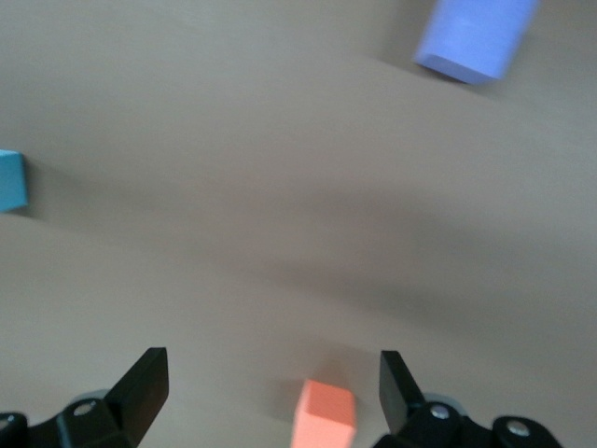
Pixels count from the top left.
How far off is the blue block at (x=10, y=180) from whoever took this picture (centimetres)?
Around 40.1 centimetres.
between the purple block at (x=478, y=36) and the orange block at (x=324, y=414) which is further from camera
The orange block.
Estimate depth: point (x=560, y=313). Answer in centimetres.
Around 41.1 centimetres.
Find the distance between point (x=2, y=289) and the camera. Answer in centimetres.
Around 46.4 centimetres.
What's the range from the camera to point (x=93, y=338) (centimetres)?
Around 47.7 centimetres.
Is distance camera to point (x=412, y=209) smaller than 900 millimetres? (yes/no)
Yes.
